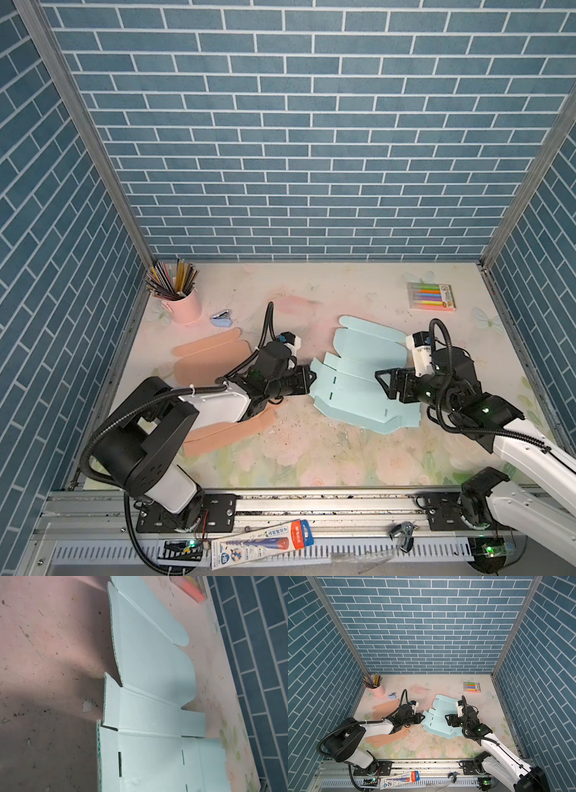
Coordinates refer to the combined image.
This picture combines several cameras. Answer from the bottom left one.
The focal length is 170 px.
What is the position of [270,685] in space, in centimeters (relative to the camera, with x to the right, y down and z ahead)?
(35.0, 1.3, 62.2)

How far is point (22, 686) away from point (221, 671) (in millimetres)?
512

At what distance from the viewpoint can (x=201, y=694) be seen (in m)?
0.387

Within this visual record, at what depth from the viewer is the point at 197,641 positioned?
17.43 inches

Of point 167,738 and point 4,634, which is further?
point 167,738

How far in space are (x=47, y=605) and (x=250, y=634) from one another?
0.634 metres

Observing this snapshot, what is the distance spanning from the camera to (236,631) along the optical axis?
2.189 ft

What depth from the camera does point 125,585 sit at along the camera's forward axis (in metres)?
0.225

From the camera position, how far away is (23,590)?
0.452 feet

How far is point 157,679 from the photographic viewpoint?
237 mm

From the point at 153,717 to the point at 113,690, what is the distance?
0.262 ft

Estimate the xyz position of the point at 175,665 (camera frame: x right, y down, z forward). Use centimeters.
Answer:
(4.4, -2.4, 29.7)

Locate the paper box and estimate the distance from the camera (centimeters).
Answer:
(151, 772), 18.4 centimeters

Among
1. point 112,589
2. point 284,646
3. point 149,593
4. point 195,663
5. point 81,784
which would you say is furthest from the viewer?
point 284,646

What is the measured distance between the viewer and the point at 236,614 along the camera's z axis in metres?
0.669

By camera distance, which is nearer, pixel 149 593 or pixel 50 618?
pixel 50 618

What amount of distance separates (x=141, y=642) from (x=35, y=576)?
0.126 metres

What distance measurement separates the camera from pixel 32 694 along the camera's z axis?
11.9 cm
